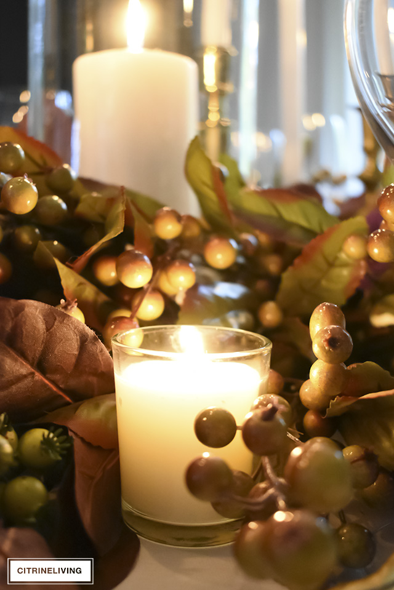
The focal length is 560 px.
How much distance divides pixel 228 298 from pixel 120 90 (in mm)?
217

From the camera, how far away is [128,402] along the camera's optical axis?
250 mm

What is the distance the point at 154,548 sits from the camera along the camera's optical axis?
0.23 m

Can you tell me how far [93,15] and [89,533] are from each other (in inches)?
20.7

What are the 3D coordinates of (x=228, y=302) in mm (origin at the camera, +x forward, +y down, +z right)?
(313, 4, 17)

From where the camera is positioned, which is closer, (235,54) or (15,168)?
(15,168)

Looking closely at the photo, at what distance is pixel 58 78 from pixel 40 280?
654 mm

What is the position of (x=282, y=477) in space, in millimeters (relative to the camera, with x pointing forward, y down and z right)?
(230, 75, 35)

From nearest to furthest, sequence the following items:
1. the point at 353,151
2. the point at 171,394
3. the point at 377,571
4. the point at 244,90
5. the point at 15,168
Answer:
the point at 377,571 → the point at 171,394 → the point at 15,168 → the point at 244,90 → the point at 353,151

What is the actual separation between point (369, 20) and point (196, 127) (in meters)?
0.22

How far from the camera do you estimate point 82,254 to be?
12.2 inches

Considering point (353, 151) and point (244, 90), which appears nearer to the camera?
point (244, 90)

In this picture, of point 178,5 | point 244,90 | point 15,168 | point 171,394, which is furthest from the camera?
point 244,90

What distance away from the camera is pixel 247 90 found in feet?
3.68

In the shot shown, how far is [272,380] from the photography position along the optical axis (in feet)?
0.93

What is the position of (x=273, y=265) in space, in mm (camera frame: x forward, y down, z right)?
(345, -18, 47)

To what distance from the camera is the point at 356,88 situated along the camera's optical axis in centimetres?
29

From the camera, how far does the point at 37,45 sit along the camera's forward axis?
0.68 meters

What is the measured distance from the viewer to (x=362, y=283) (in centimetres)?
32

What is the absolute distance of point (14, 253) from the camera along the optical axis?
29 centimetres

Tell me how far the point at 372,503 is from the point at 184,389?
0.10 meters

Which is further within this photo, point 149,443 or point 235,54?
point 235,54

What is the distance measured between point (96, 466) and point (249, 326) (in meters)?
0.12
